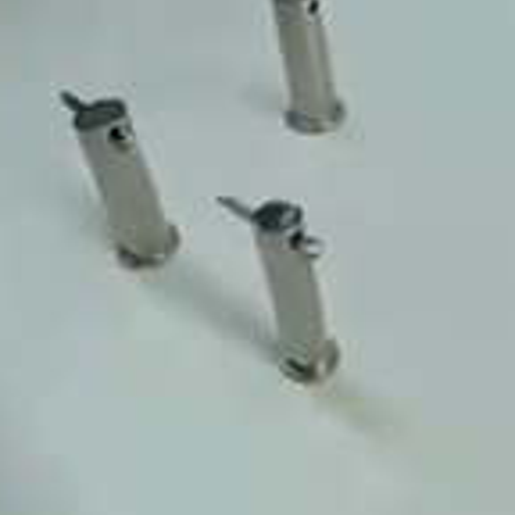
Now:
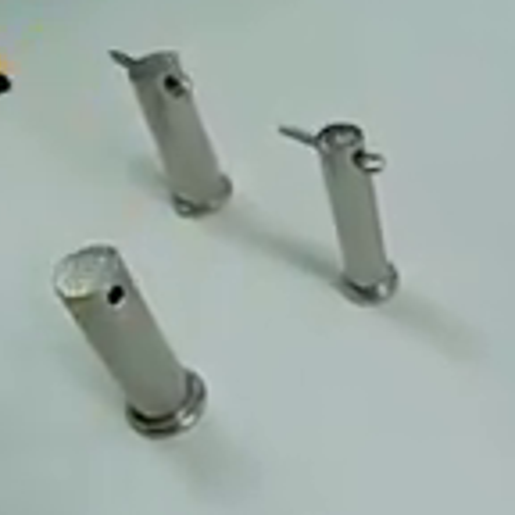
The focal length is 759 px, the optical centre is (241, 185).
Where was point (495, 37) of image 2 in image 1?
[471, 92]
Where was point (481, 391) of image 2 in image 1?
[413, 487]
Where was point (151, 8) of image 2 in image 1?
[124, 33]
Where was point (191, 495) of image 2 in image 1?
out of view
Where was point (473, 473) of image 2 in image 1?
out of view
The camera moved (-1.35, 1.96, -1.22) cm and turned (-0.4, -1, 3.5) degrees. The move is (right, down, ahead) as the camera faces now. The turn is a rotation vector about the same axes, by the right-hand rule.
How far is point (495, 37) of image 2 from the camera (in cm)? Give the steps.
In image 1: (471, 92)
Lens distortion: too large to triangulate
Estimated depth: about 35.2 cm
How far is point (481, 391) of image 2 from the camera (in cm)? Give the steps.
In image 1: (413, 487)
Lens distortion: too large to triangulate
Estimated depth: about 20.8 cm
